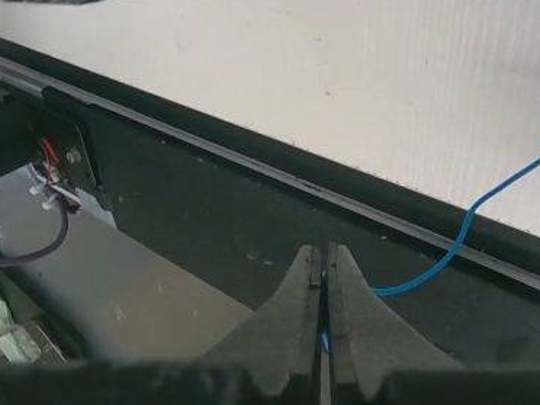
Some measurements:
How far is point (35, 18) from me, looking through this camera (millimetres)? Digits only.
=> 466
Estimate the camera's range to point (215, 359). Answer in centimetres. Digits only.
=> 7.7
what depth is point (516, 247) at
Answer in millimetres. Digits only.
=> 262
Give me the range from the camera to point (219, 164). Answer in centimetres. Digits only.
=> 39.1
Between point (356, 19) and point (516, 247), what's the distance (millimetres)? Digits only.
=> 132
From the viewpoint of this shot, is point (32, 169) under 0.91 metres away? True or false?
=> true
